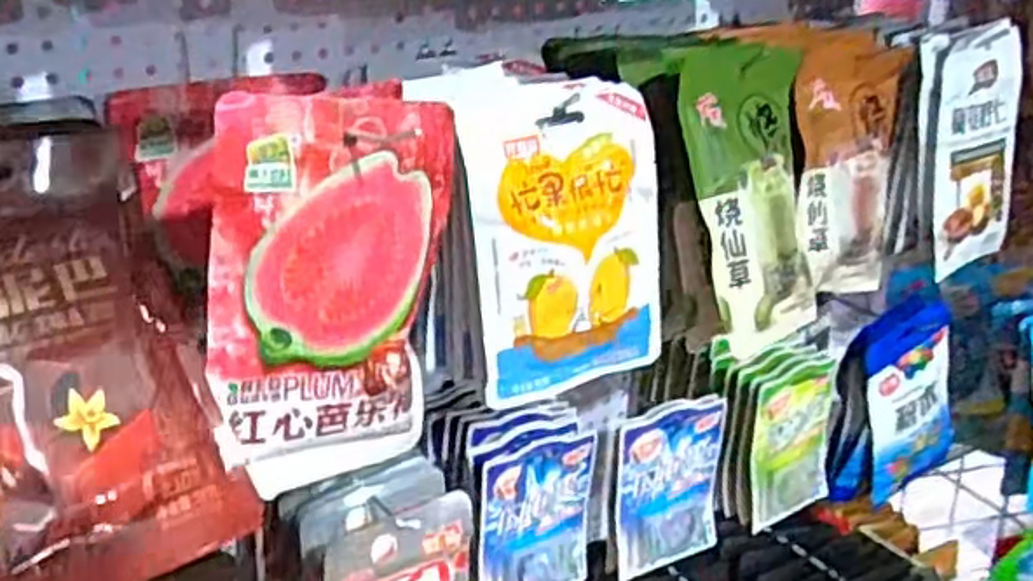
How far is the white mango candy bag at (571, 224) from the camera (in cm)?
51.8
